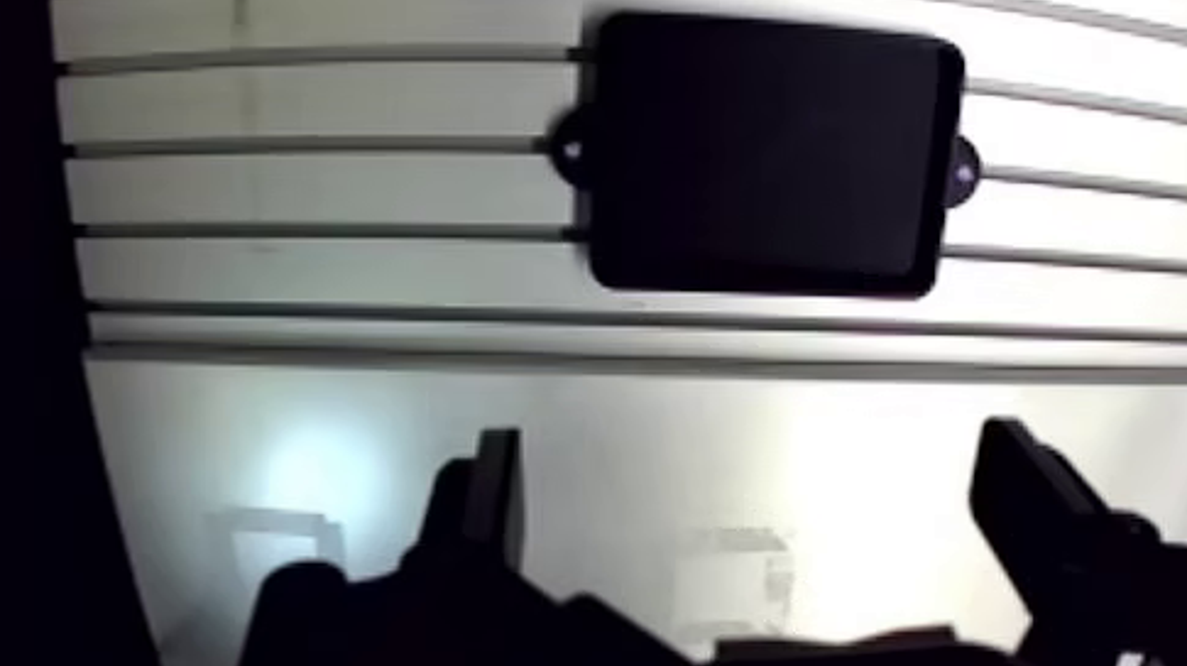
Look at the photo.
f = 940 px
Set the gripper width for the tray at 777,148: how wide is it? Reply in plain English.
About 15.0 centimetres across.
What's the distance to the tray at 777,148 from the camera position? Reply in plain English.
Maybe 49.5 centimetres.
